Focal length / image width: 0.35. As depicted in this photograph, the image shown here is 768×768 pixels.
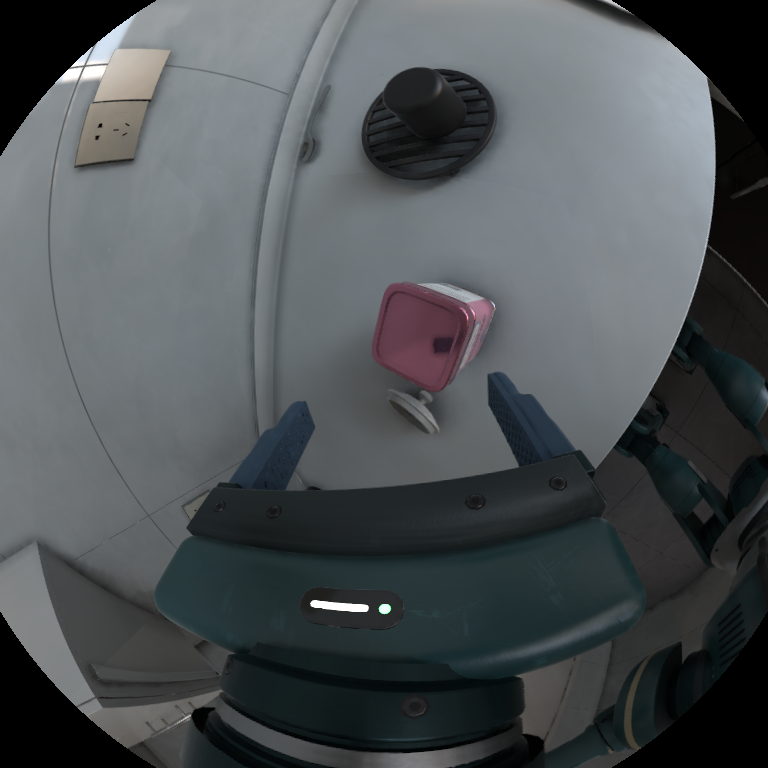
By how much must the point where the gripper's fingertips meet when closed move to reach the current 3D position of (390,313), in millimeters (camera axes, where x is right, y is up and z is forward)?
(-2, 69, 64)

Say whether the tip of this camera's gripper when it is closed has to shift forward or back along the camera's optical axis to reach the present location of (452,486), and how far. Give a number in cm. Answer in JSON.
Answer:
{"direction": "back", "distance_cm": 9.2}

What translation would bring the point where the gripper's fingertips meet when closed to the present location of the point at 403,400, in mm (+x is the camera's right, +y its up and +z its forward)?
(16, -9, 164)

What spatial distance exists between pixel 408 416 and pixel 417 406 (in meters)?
0.077

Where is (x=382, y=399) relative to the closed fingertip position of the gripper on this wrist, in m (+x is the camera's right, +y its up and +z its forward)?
(-0.009, -0.013, 0.254)

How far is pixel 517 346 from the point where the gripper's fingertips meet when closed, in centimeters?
19.2

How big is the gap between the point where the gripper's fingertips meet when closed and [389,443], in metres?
0.291

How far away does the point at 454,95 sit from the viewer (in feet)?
0.496

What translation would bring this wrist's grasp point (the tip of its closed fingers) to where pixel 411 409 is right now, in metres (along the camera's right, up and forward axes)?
(0.025, -0.019, 0.157)

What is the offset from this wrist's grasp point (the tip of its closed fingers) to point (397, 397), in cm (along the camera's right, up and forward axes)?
(0.9, -0.6, 17.0)

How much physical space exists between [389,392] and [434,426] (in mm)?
73

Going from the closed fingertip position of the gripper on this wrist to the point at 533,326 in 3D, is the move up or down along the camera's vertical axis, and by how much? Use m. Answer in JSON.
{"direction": "up", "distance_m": 0.073}

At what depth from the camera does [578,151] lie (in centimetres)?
14.9

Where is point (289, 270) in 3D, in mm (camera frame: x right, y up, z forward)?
(-167, 201, 427)

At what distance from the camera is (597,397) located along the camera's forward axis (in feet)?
0.764

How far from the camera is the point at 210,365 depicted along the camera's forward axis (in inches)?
16.79

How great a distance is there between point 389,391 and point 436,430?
7.6cm

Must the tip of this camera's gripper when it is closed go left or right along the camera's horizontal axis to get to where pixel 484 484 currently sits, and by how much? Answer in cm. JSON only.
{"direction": "right", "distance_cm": 1.7}

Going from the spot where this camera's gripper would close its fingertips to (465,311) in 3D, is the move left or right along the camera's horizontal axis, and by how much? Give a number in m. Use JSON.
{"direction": "right", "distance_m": 0.051}

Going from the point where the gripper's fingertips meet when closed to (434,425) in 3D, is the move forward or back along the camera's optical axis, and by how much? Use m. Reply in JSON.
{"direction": "forward", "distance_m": 0.158}
